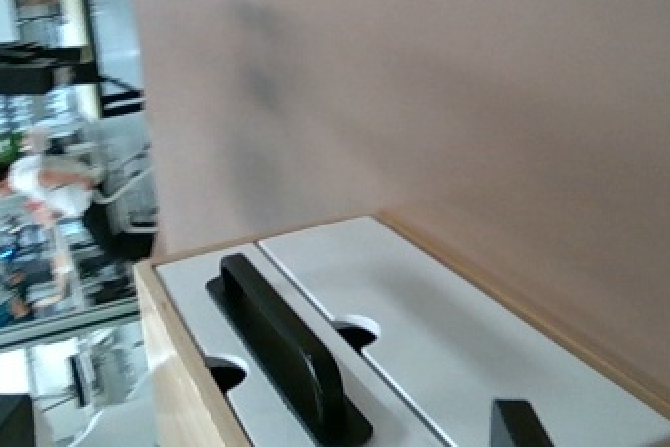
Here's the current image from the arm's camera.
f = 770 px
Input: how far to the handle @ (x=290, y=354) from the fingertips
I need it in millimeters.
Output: Roughly 254 mm
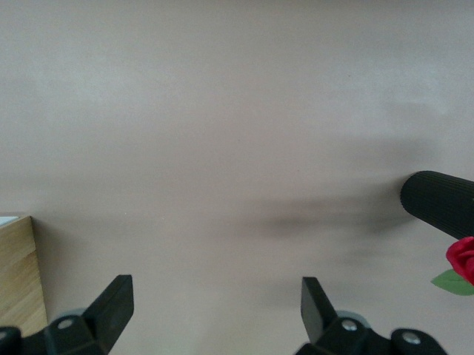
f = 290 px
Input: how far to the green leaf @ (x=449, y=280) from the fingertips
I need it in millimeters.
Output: Roughly 408 mm
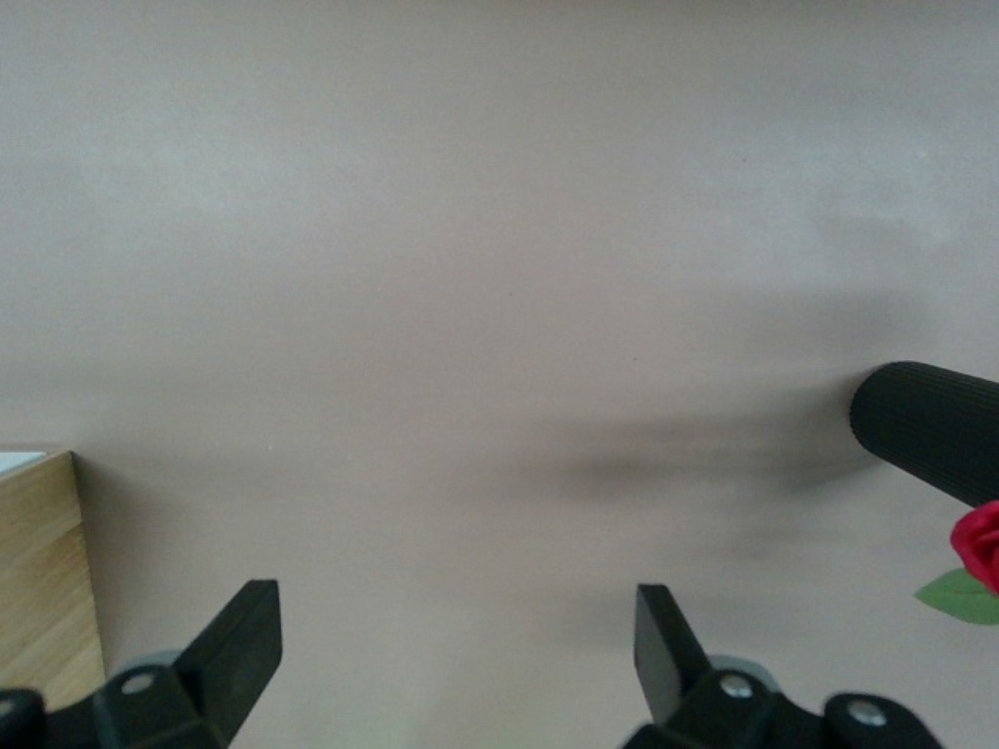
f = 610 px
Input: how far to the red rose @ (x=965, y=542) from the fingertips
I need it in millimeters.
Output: Roughly 222 mm
